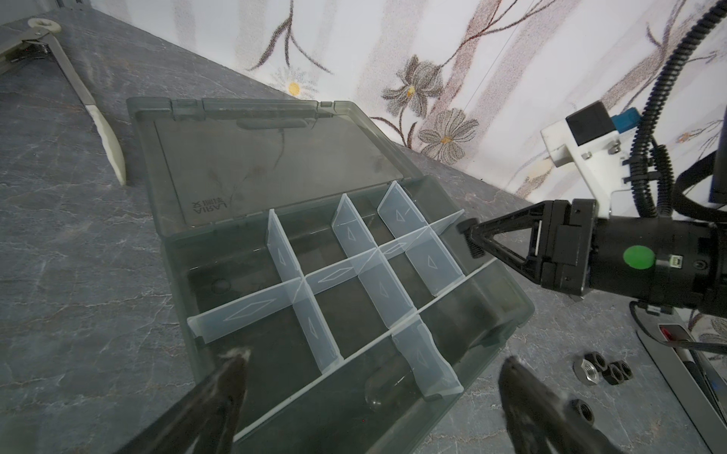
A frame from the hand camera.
**In a 180-degree rotated copy of this photo, is the gripper to the right of the lid located at column 275, row 157?**
no

**To push the lid located at column 275, row 157 away from the black screw located at column 471, row 243, which side of the lid located at column 275, row 157 does my hand go on, left or right, from the camera's view?**
right

